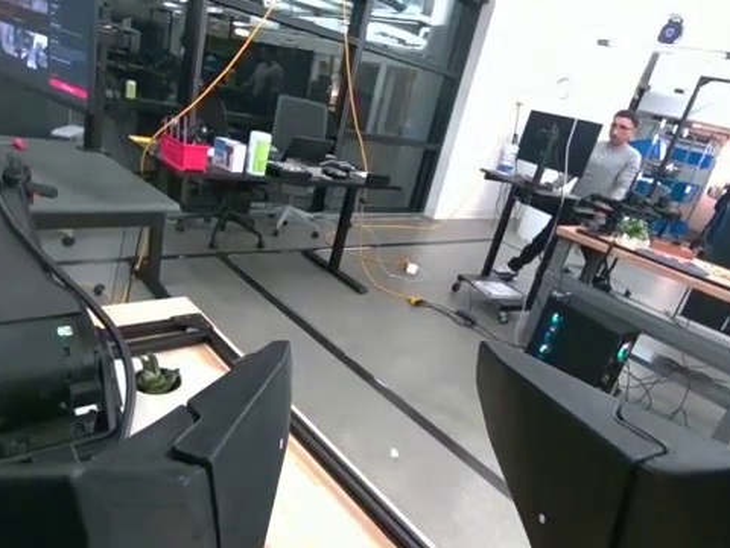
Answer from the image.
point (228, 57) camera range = 3.79m
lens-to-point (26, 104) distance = 2.67m
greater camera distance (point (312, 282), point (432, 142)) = point (432, 142)
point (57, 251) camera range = 2.94m
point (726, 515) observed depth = 0.05m
